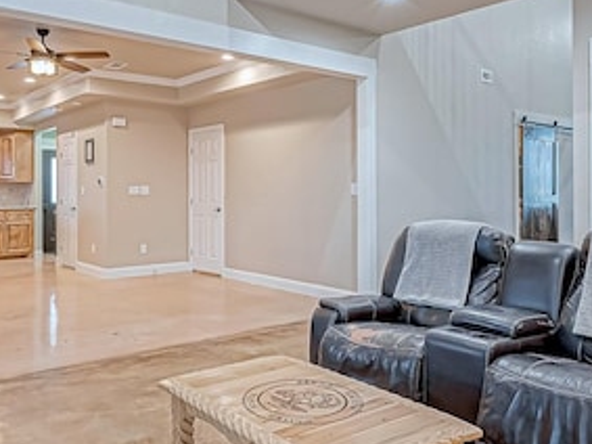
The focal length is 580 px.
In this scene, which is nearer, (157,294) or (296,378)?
(296,378)

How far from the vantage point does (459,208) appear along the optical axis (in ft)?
23.9

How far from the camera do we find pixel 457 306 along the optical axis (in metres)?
3.28

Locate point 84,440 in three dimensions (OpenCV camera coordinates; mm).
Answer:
(-1029, 1048, 2753)

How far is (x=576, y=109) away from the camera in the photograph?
462 cm

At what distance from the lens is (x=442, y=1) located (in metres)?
5.04

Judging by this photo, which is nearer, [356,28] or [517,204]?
[356,28]

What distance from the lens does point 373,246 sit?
6042 millimetres

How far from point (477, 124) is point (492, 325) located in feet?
17.1

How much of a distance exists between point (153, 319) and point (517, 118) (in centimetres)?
551

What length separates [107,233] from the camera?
7610 mm

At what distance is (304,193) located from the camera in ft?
22.6

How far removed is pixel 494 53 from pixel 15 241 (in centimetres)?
801

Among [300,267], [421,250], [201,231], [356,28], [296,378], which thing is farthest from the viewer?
[201,231]

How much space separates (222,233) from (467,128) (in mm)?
3377

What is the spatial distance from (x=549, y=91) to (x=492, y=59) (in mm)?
1373

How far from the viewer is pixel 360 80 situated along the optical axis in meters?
5.97

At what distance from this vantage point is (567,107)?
29.5ft

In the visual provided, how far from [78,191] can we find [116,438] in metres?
6.25

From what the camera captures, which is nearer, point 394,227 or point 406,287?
point 406,287

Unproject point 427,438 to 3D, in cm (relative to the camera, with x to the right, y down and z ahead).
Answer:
(38, 65, 187)

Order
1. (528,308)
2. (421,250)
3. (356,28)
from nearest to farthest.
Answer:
(528,308)
(421,250)
(356,28)

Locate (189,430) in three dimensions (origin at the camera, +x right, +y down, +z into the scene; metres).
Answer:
(-0.43, 0.81, 2.28)
